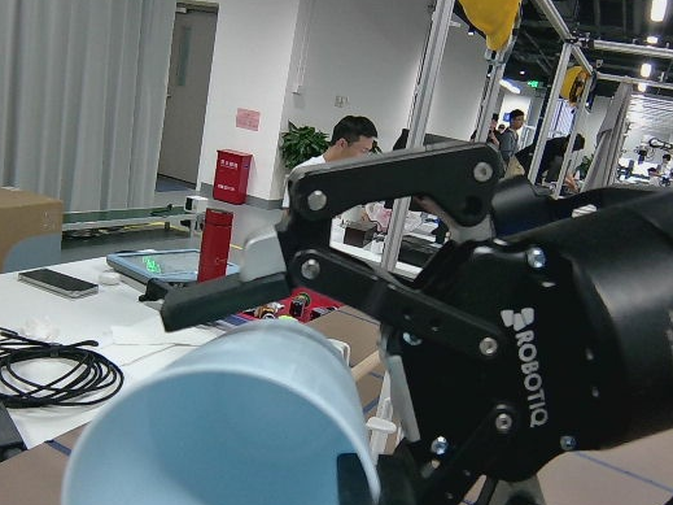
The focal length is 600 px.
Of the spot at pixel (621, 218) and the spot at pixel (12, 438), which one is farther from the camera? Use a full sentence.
Of the spot at pixel (12, 438) and the spot at pixel (621, 218), the more distant from the viewpoint is the spot at pixel (12, 438).
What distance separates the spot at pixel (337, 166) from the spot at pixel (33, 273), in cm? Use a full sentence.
The distance of the spot at pixel (337, 166) from the spot at pixel (33, 273) is about 137.6 cm.
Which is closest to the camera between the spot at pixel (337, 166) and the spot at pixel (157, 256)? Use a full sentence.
Of the spot at pixel (337, 166) and the spot at pixel (157, 256), the lower depth value goes to the spot at pixel (337, 166).
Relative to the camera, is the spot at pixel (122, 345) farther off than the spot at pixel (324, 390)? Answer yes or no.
yes
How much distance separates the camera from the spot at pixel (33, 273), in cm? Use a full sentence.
From where the picture was taken, the spot at pixel (33, 273) is about 135.7 cm away.
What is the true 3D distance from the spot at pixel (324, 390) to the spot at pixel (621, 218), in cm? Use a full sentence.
The real-world distance between the spot at pixel (324, 390) and the spot at pixel (621, 218) is approximately 10.5 cm.
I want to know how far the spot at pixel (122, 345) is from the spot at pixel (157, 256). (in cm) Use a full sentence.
Taking depth into account, the spot at pixel (122, 345) and the spot at pixel (157, 256) are 49.3 cm apart.
